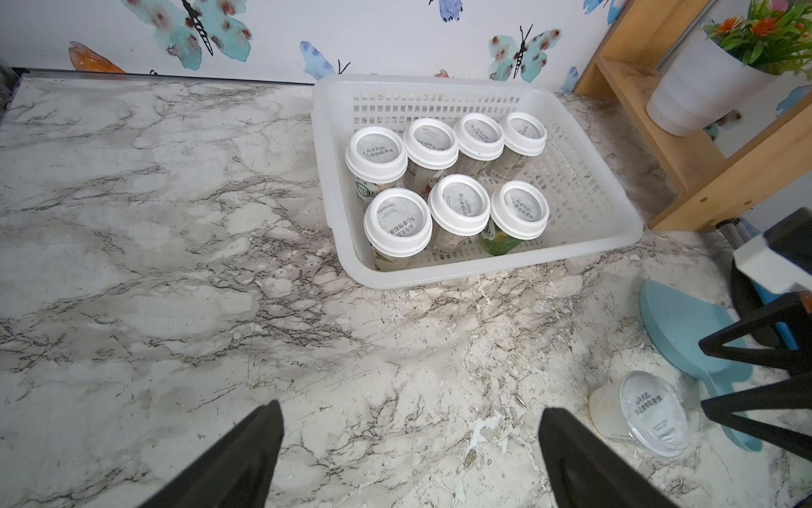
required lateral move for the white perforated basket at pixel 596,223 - Right.
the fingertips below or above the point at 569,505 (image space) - Above.
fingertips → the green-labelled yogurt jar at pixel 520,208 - 282 millimetres.
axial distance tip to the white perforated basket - 263 millimetres.
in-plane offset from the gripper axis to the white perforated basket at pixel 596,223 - 226 millimetres to the right and 31 millimetres down.
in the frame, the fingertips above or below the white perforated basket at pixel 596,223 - Below.
